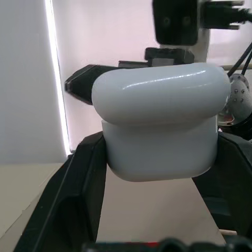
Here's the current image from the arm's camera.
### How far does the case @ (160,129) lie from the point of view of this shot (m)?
0.086 m, roughly.

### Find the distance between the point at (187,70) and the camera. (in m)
Looks like 0.076 m.

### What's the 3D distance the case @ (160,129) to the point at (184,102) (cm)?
It's about 1.8 cm.

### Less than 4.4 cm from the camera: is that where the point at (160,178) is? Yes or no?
No.

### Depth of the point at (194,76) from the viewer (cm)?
I'd estimate 7.3 cm.

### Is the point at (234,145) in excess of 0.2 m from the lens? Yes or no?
No.

